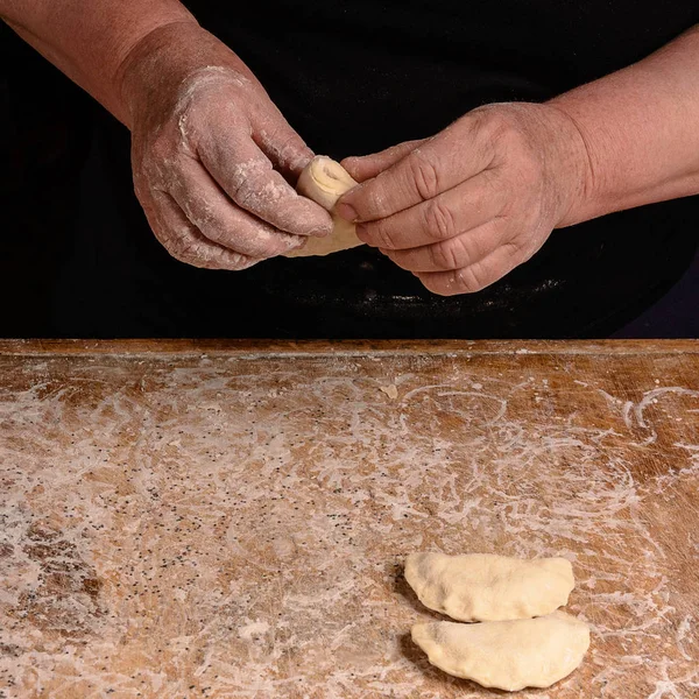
How long is the second dumpling at x=489, y=585?
9.0 centimetres.
Work out how long the piece of dough at x=506, y=649 is.
9.0 centimetres.
Report the depth value at the piece of dough at x=506, y=649.
78.6 centimetres.
